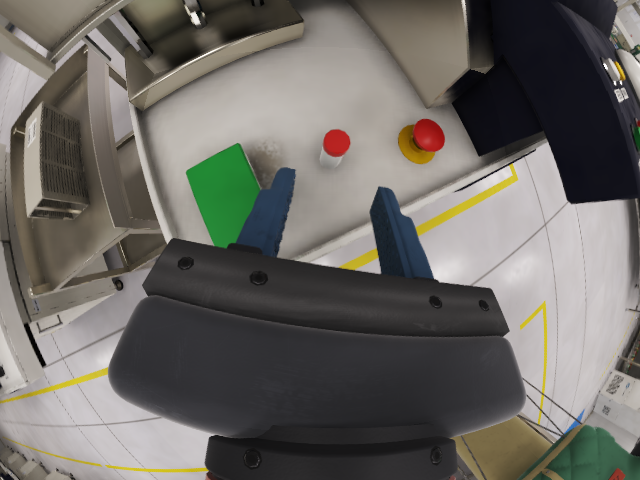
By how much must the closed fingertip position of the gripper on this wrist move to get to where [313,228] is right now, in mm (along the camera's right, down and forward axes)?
(-16, 18, 110)

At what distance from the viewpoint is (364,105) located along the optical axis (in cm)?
26.0

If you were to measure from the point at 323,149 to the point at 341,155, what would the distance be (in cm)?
2.0

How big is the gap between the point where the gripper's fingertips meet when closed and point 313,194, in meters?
0.111

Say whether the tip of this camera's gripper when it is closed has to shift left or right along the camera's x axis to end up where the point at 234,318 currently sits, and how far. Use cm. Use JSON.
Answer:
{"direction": "left", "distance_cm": 2.8}

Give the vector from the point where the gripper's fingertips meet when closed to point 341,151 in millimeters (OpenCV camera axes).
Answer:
(9, -46, 52)

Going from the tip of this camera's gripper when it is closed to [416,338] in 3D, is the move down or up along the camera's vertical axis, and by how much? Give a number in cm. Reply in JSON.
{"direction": "down", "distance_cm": 5.5}

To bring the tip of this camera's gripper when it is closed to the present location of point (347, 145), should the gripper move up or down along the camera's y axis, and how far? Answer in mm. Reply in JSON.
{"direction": "up", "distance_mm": 52}

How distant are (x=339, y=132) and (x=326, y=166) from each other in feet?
0.176

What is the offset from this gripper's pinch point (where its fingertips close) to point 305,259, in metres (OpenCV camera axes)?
(-0.023, 0.050, 0.093)

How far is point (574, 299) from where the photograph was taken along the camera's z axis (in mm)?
1278

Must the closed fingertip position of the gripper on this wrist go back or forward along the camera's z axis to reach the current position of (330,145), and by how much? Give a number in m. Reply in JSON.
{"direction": "forward", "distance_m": 0.051}

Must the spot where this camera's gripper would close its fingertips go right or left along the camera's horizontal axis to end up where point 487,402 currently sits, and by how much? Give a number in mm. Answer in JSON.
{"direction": "right", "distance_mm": 32}

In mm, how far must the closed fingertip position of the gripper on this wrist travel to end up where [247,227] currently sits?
72

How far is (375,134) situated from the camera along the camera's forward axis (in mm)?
262

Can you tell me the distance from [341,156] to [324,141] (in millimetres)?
26

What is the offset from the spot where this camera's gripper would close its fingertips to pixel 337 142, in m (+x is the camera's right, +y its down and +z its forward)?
(0.006, -0.054, 0.051)

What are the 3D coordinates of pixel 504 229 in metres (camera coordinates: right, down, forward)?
(1.092, -0.062, 1.168)

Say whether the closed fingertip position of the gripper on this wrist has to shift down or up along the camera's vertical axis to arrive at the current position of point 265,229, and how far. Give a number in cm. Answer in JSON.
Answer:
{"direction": "down", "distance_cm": 2.6}

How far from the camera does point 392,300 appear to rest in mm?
63
